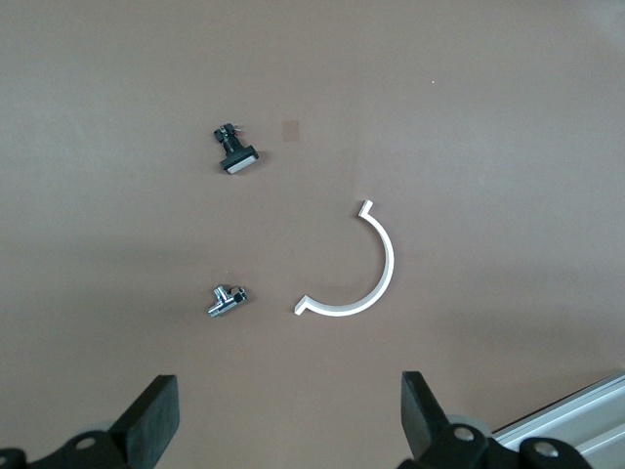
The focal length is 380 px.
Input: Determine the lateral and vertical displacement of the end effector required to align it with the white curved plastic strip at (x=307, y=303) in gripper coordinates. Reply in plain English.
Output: It's 0.3 cm to the left and 6.6 cm down.
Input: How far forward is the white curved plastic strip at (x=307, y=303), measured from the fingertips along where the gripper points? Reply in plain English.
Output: 38.3 cm or so.
